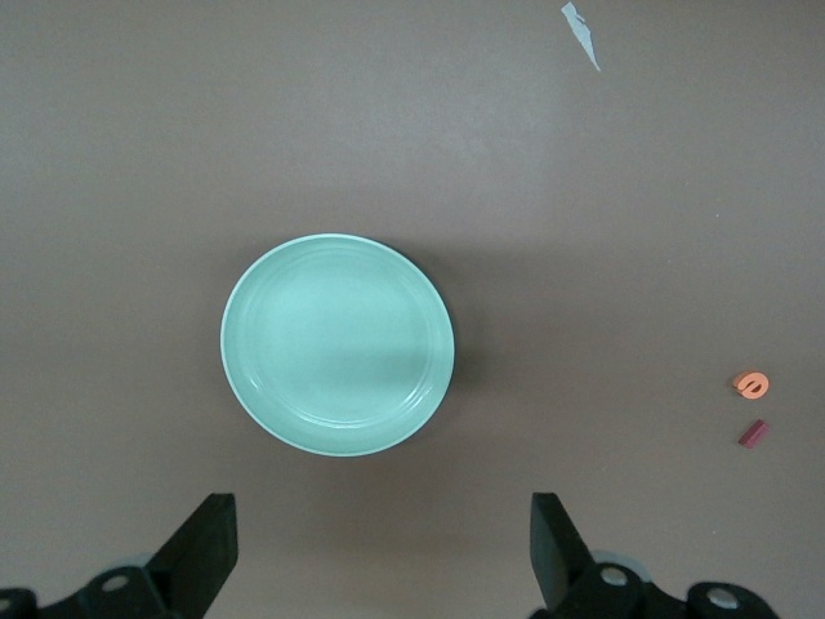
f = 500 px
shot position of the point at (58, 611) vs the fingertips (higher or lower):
lower
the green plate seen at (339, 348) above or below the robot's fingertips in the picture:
above
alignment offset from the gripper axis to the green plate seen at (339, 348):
0.06m to the left and 0.01m up
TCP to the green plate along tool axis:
0.28m
